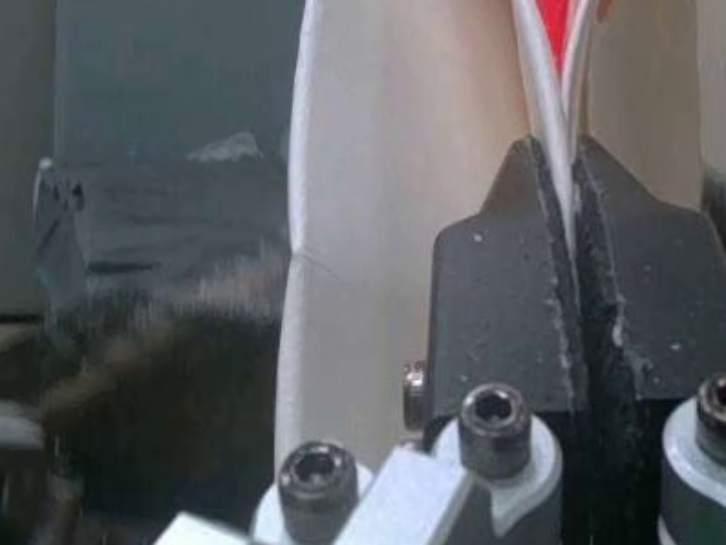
Point (x=448, y=150) vs point (x=72, y=110), which is nearer the lens?
Answer: point (x=448, y=150)
For this image, is point (x=220, y=96) less than 2.2 metres away from the camera? Answer yes or no.
Answer: Yes
What distance separates point (x=443, y=33) from point (x=99, y=134) in m? Leave out the unit.
Answer: 1.51
Tell me the distance from the viewpoint to point (x=443, y=33). [m] Leave out the unit.
Answer: 0.16
Let me know the depth of point (x=99, y=134). [m] Leave out the unit.
Answer: 1.60
